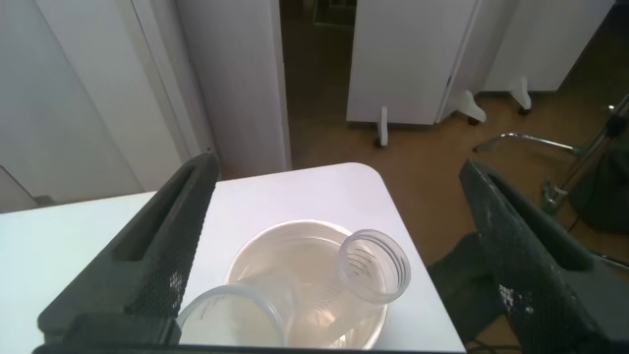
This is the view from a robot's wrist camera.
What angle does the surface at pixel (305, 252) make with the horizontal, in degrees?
18
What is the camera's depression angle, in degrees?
46
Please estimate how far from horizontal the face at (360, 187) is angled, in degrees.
0
